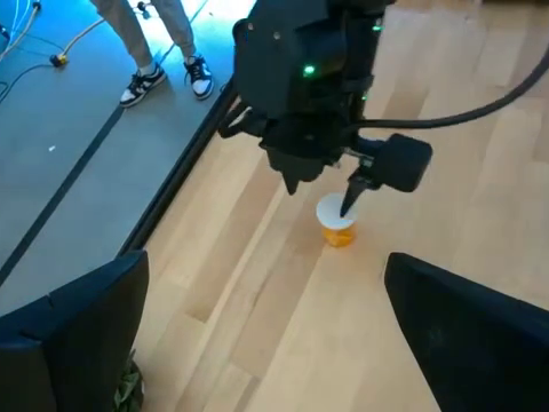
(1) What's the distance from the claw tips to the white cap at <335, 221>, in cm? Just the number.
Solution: 32.4
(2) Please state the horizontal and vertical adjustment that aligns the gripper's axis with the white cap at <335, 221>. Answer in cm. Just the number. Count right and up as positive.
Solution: [10.4, -9.9]
